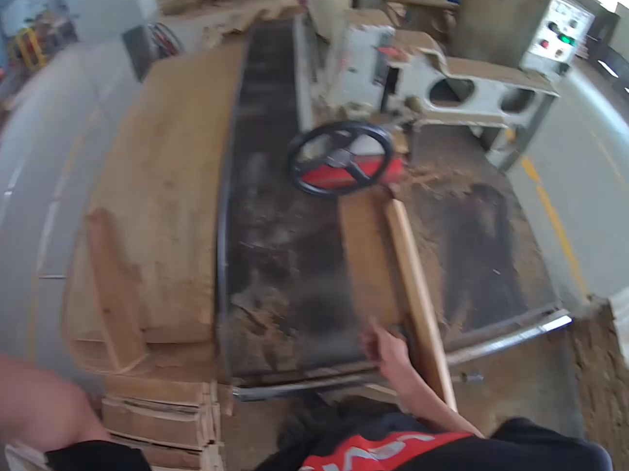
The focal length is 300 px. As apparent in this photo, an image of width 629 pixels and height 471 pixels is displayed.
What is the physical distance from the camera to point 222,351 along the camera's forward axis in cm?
62.4

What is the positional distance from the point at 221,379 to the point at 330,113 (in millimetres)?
688

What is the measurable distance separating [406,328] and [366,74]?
56.8cm

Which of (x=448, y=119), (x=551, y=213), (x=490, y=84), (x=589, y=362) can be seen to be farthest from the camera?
(x=551, y=213)

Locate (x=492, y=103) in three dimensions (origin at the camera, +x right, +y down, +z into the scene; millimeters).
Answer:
(502, -394, 693)

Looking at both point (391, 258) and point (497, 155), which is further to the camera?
point (497, 155)

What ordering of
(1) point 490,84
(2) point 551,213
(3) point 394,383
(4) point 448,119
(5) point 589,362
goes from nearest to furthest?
(3) point 394,383
(1) point 490,84
(4) point 448,119
(5) point 589,362
(2) point 551,213

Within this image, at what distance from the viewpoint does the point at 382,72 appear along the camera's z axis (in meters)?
0.589

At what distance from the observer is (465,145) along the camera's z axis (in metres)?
0.862

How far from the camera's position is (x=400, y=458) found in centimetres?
22.5

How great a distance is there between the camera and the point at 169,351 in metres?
0.598

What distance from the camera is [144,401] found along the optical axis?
2.871 feet

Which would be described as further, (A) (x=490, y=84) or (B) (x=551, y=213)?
(B) (x=551, y=213)

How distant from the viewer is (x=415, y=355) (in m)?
0.559

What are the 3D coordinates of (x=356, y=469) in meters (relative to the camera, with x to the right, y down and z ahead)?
(0.031, 0.232, 0.227)

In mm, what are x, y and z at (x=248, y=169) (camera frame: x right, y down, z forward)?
(-194, -189, 833)

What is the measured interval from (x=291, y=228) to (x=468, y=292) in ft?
1.518

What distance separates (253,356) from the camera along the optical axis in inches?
23.86

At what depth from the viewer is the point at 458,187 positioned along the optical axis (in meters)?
0.779

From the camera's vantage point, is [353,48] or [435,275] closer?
[353,48]

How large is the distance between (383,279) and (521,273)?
1.282 feet

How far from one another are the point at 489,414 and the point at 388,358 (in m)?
1.229

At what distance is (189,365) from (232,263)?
27.0 centimetres
